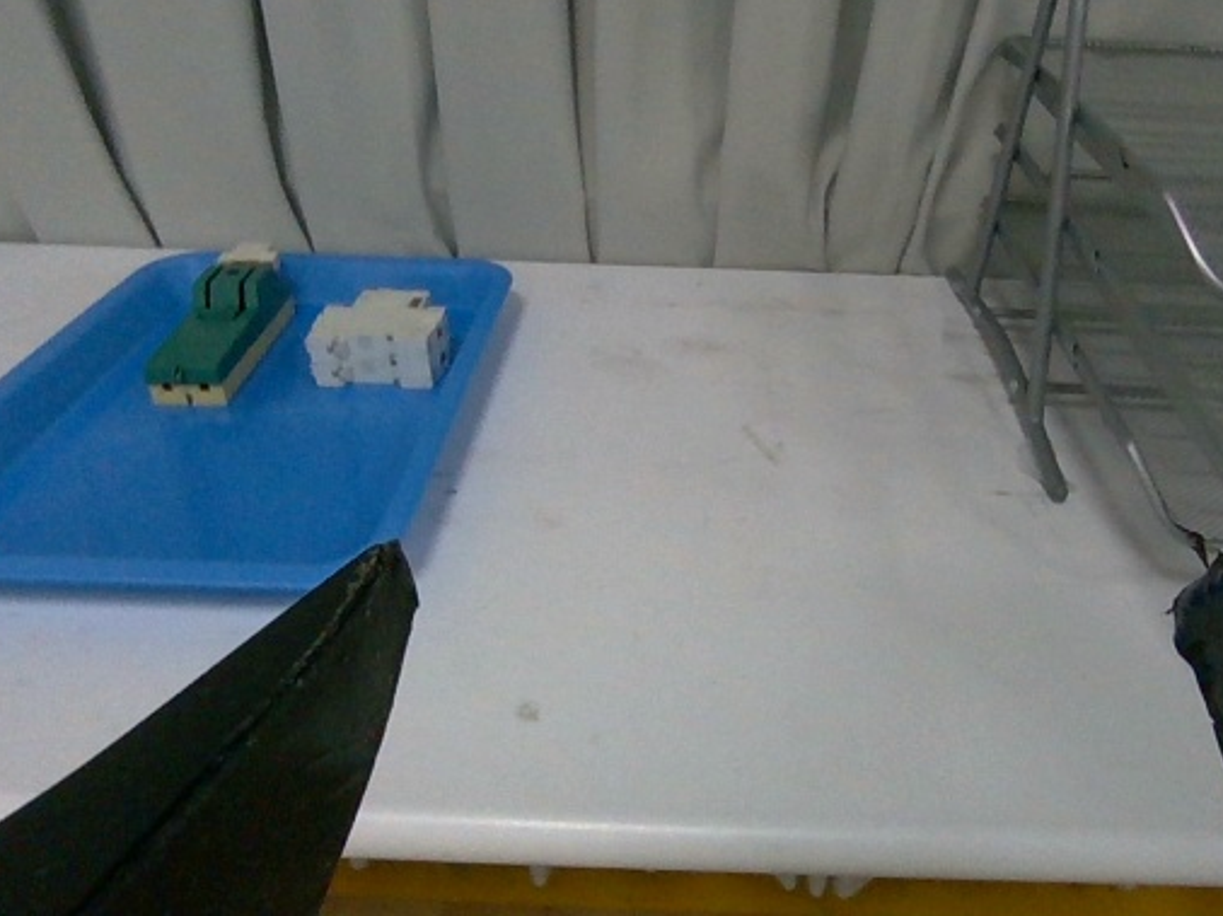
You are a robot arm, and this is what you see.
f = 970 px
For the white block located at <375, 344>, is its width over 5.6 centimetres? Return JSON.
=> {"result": true}
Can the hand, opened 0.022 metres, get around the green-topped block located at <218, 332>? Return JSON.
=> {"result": false}
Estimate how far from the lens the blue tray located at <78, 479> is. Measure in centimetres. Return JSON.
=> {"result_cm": 52.1}
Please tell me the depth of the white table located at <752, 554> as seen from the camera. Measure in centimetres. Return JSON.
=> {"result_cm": 48.6}
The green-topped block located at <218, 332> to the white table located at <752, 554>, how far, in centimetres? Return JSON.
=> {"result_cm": 35.9}
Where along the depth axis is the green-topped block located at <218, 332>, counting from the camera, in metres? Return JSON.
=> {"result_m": 0.592}
